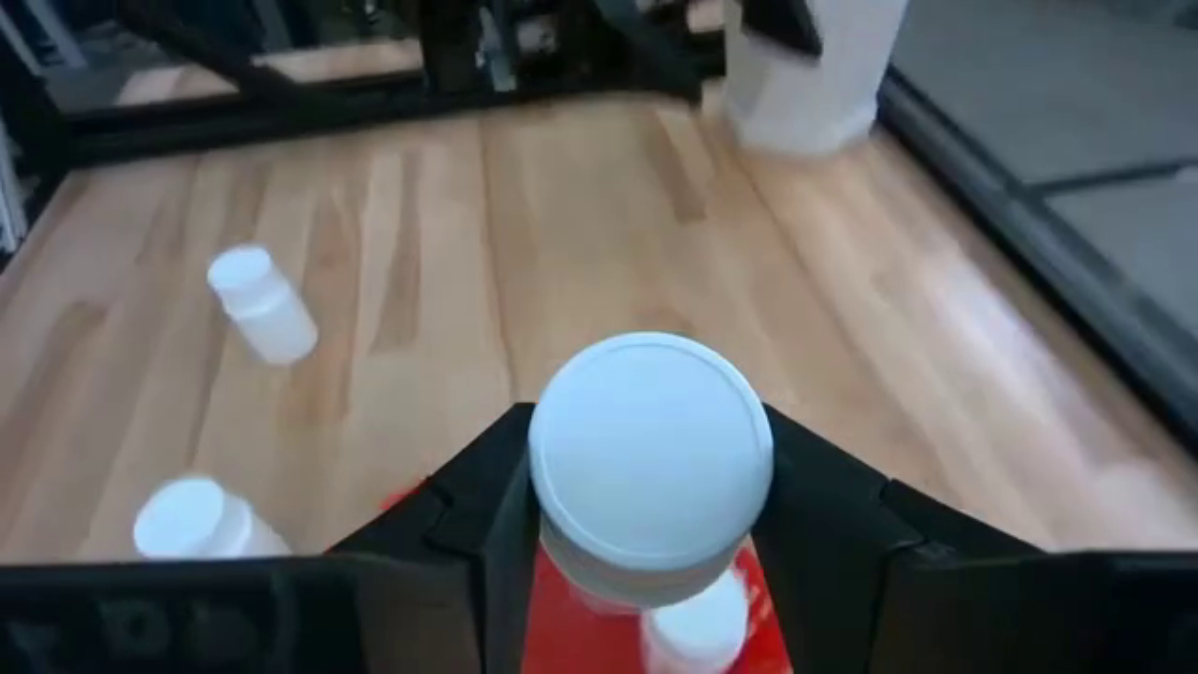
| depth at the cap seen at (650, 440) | 86 millimetres |
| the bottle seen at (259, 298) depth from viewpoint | 353 millimetres |
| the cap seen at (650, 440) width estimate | 35 millimetres |
